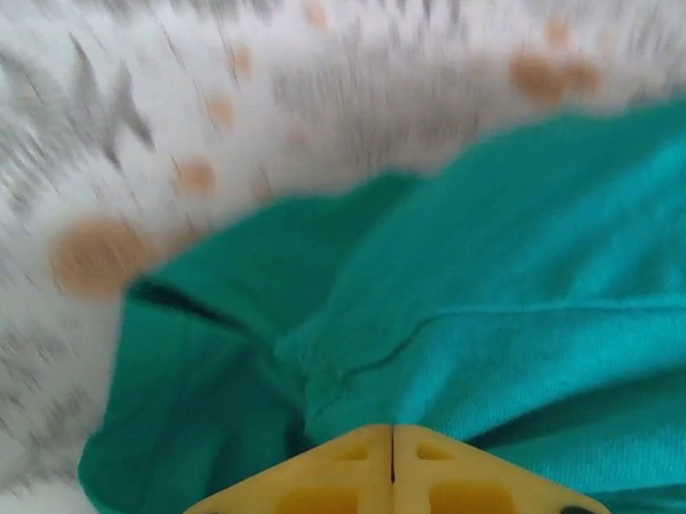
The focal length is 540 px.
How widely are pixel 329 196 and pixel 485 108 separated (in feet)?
0.422

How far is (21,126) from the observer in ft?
0.841

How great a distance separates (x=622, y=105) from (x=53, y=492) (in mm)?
401

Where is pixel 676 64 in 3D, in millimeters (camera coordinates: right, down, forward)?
(269, -155, 411)

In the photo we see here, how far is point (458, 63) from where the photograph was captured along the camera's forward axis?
13.62 inches

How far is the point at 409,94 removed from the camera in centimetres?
32.4

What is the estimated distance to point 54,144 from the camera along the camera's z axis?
25.7cm

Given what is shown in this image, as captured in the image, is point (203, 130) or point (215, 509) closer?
point (215, 509)

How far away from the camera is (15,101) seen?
0.260m

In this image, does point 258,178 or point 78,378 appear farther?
point 258,178

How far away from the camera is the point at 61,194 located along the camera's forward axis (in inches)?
9.78

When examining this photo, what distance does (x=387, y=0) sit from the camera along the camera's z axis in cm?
35.2

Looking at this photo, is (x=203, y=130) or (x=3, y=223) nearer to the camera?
(x=3, y=223)

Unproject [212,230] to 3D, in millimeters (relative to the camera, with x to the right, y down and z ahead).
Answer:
(-60, -12, 257)

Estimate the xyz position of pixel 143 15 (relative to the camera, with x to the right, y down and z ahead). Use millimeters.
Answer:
(-108, -131, 298)

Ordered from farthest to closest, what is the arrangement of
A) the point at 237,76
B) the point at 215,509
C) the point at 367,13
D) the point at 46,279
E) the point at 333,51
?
the point at 367,13 > the point at 333,51 > the point at 237,76 > the point at 46,279 > the point at 215,509

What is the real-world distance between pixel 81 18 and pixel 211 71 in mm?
70

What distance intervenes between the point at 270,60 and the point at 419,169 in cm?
10.4

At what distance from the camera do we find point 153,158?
266mm

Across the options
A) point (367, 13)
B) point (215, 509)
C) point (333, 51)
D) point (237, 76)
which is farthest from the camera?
point (367, 13)

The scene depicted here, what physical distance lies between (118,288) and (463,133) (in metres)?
0.209

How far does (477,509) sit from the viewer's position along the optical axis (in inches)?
2.84

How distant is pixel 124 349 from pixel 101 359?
0.011m
